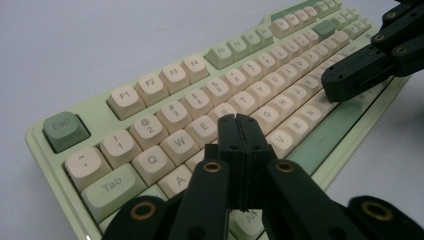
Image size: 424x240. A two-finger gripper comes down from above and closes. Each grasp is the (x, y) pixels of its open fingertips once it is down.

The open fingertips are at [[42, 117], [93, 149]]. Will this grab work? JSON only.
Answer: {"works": false, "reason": "blocked"}

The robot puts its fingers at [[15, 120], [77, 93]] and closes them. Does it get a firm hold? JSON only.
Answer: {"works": false, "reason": "misses"}

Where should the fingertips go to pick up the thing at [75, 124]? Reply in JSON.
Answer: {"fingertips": [[27, 152], [100, 115]]}

